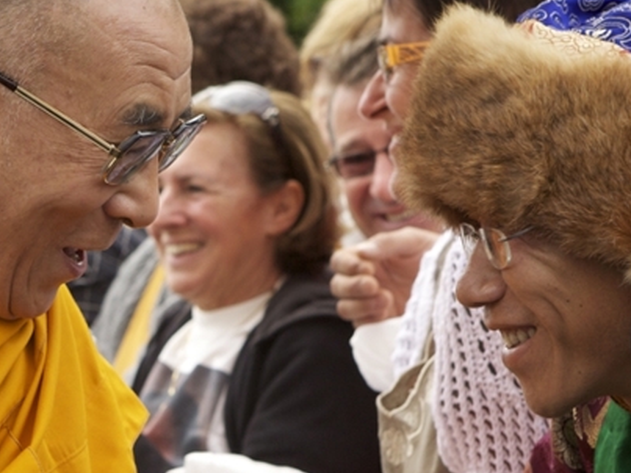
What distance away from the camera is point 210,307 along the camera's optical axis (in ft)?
14.7

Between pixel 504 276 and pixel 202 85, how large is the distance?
2652 millimetres

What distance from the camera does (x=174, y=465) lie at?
418 centimetres

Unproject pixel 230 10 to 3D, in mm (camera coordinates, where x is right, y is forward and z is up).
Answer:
(-270, 5199, 718)

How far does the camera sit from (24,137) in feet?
8.14

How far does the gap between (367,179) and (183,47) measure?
1933 mm

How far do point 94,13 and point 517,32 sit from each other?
0.65 m

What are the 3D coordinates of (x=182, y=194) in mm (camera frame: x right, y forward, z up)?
(-370, 4533, 116)

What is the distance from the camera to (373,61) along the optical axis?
176 inches

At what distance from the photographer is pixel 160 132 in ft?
8.44

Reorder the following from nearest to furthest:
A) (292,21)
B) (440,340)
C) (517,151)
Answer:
(517,151)
(440,340)
(292,21)

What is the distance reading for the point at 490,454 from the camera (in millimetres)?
3244

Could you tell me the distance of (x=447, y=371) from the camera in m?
3.27

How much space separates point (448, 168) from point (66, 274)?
632 millimetres

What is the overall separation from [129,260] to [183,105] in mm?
2500

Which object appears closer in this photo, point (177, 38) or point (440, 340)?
point (177, 38)

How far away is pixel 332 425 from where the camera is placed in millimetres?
3910

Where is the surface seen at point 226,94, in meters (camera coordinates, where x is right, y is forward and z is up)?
(-0.25, 4.62, 0.40)

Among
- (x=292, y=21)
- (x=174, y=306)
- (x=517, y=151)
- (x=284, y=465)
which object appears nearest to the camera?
(x=517, y=151)

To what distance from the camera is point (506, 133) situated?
8.11 ft

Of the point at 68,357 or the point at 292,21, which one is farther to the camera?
the point at 292,21

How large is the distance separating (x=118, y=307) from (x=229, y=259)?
2.45 ft
